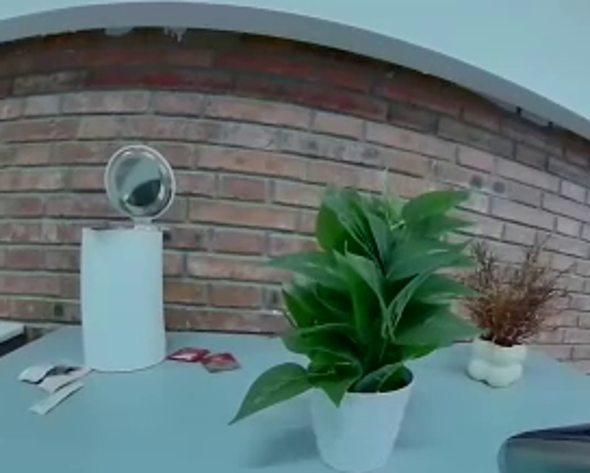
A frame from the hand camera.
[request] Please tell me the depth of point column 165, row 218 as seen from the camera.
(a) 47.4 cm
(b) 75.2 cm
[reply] b
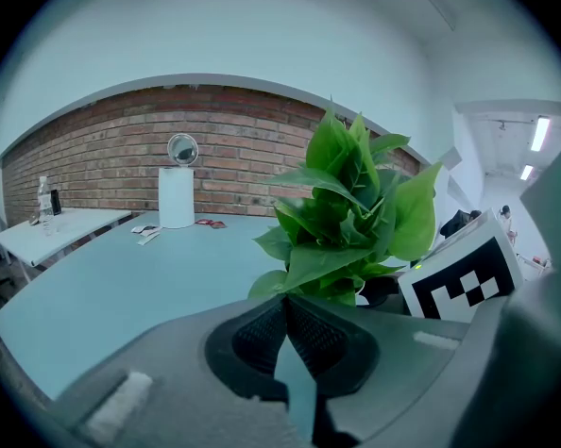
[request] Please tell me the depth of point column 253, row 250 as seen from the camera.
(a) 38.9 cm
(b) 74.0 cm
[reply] a
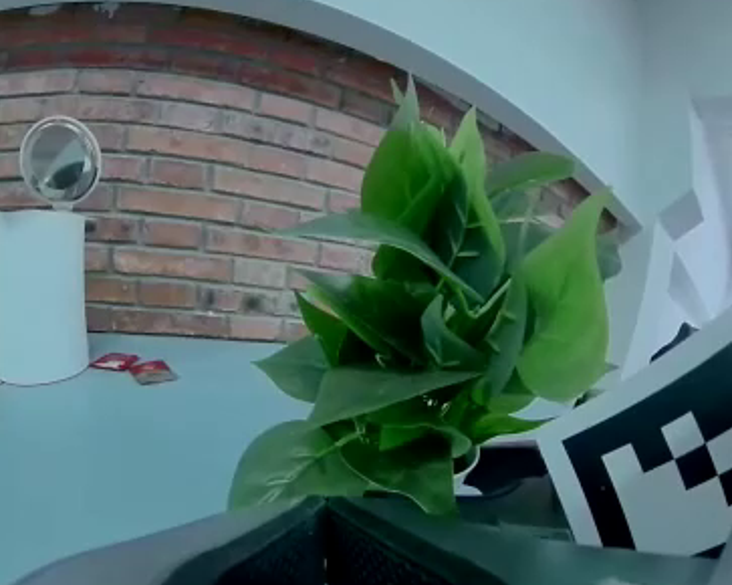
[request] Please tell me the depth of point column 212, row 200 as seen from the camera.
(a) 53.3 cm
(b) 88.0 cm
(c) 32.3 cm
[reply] a
